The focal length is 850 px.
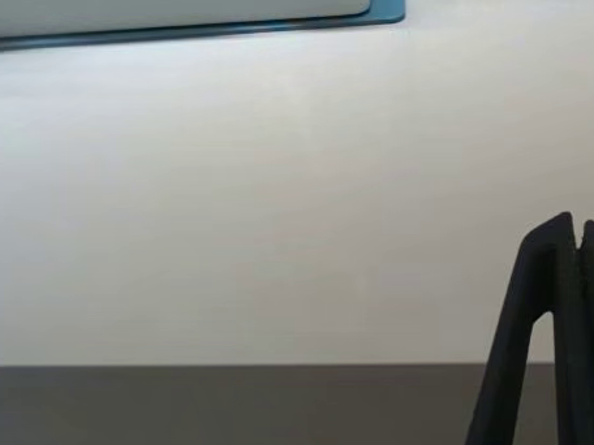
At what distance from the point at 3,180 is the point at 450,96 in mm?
243

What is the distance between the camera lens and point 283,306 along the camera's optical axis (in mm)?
385

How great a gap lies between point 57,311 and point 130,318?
0.035m

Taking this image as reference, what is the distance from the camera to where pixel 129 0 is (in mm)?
590

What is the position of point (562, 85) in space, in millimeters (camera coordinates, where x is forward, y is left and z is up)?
(485, -154, 81)

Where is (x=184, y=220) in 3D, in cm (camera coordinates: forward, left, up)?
(44.6, 5.2, 0.0)

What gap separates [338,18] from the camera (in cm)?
58.1

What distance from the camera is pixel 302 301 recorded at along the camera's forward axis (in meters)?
0.386

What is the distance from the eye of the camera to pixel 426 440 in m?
0.376

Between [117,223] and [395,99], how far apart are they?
0.167 m

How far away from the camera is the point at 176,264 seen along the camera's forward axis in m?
0.420

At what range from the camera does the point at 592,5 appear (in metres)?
0.556

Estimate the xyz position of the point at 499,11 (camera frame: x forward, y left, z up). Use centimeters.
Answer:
(56.7, -13.5, 14.2)

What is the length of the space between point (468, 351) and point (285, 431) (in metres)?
0.095

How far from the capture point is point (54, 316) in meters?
0.408

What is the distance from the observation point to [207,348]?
37.6 cm

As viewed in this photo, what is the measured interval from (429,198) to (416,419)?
0.379 feet
